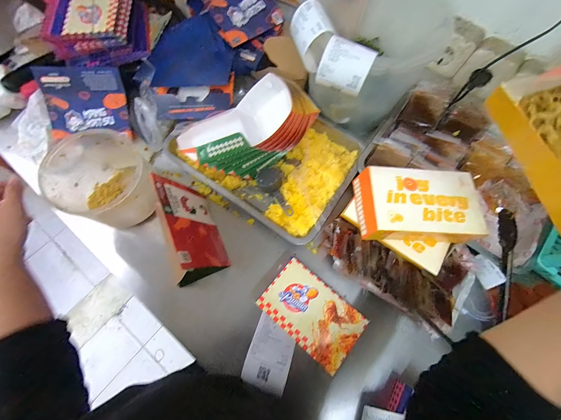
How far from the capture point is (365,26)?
56.5cm

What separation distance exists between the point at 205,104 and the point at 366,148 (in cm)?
37.3

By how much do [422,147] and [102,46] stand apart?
2.451ft

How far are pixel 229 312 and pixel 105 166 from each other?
0.46 metres

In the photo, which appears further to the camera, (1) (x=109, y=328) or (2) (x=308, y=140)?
(1) (x=109, y=328)

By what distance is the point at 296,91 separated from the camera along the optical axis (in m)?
0.48

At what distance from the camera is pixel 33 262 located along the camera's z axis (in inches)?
53.83

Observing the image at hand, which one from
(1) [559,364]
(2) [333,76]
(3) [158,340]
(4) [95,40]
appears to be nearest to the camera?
(1) [559,364]

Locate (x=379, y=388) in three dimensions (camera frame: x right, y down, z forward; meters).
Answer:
(0.181, 0.329, 0.438)

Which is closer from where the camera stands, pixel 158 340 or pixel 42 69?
pixel 42 69

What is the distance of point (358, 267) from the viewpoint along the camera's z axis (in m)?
0.44

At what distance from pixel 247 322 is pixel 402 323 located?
31.9cm

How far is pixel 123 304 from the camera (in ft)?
4.25

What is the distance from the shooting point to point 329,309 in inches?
16.77

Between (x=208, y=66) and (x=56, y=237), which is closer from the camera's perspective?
(x=208, y=66)

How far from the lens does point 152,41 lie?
1.946 feet

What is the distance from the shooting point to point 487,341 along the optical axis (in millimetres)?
271

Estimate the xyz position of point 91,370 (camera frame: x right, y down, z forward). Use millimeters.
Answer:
(-942, 802, 1190)

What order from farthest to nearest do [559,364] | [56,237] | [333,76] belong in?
[56,237] > [333,76] > [559,364]

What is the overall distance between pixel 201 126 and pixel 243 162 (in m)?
0.11

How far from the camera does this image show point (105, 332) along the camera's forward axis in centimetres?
125.7

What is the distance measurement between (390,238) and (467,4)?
507mm

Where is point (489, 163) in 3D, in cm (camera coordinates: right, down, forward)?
(48.3, -10.7, 55.1)
